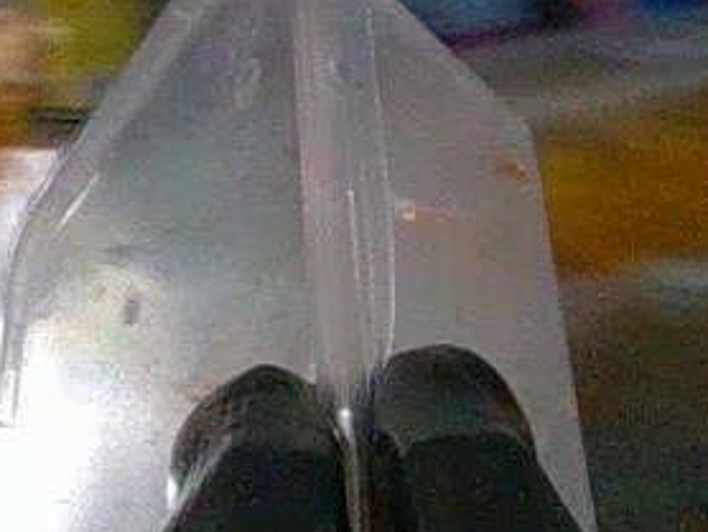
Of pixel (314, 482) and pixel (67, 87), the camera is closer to pixel (314, 482).
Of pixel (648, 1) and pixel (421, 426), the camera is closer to pixel (421, 426).
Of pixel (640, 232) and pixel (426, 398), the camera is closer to pixel (426, 398).
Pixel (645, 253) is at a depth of 0.32 m.
